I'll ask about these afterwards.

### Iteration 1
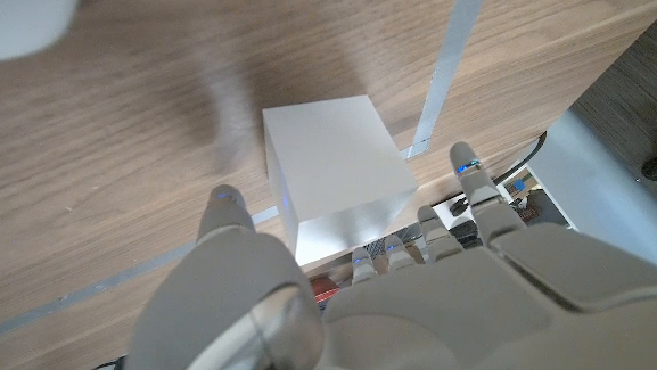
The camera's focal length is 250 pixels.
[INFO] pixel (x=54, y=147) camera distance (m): 0.12
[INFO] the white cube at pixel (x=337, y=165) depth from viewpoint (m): 0.13

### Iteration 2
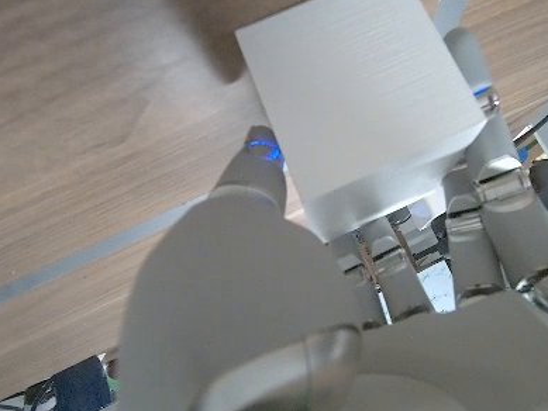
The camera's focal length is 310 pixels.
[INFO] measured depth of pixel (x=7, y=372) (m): 0.39
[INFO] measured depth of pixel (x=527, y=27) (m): 0.18
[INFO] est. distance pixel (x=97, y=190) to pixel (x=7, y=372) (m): 0.34

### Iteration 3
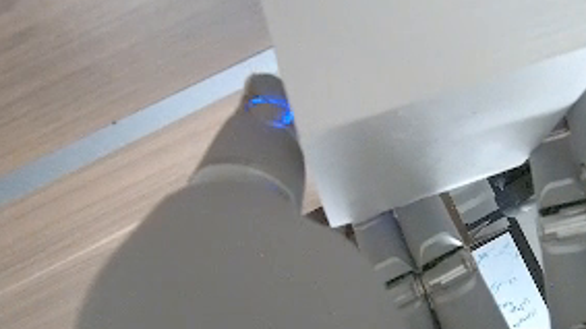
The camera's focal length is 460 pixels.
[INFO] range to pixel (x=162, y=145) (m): 0.24
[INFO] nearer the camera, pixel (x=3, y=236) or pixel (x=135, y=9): pixel (x=135, y=9)
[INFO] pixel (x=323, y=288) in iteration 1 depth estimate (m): 0.82
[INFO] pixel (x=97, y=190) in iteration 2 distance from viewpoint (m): 0.17
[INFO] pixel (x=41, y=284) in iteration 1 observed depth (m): 0.19
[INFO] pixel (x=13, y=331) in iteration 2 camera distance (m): 0.29
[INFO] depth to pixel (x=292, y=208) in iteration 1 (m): 0.12
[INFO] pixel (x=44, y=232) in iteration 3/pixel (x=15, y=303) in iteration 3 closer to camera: pixel (x=44, y=232) in iteration 3
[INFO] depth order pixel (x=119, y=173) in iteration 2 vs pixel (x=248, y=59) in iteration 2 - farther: pixel (x=119, y=173) in iteration 2
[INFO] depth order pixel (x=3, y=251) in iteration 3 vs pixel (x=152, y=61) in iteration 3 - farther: pixel (x=3, y=251) in iteration 3
